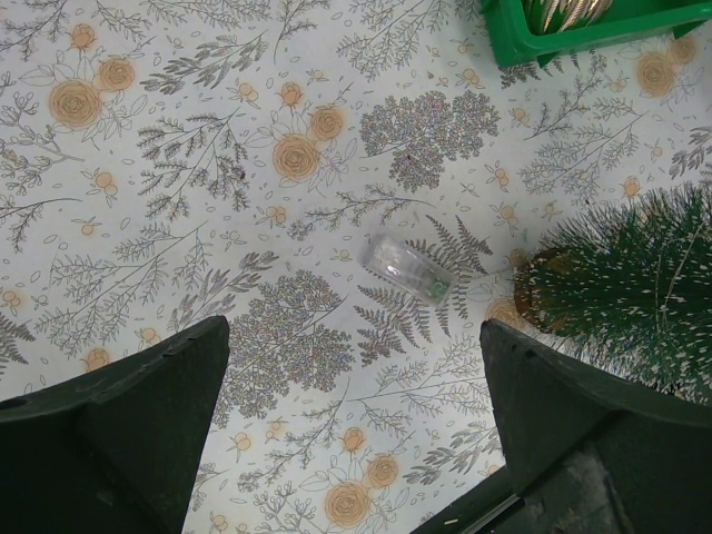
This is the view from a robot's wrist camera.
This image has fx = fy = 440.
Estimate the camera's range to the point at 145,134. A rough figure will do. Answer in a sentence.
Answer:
The distance between the lens and the point at 145,134 is 357 mm.
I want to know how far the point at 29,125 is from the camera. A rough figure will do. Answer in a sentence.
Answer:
As far as I can tell, the point at 29,125 is 344 mm from the camera.
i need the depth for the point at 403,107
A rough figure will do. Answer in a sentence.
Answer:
The range from the camera to the point at 403,107 is 389 mm.
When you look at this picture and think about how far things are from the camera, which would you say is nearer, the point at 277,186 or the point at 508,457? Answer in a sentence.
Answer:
Between the point at 277,186 and the point at 508,457, the one closer to the camera is the point at 508,457.
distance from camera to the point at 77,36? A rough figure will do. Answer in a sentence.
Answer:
As far as I can tell, the point at 77,36 is 351 mm from the camera.
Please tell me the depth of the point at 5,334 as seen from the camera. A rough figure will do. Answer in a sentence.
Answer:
The distance between the lens and the point at 5,334 is 338 mm.
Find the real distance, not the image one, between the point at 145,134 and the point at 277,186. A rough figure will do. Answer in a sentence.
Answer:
As the crow flies, the point at 145,134 to the point at 277,186 is 116 mm.
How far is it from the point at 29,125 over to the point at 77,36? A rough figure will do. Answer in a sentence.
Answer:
The 3D distance between the point at 29,125 and the point at 77,36 comes to 83 mm.
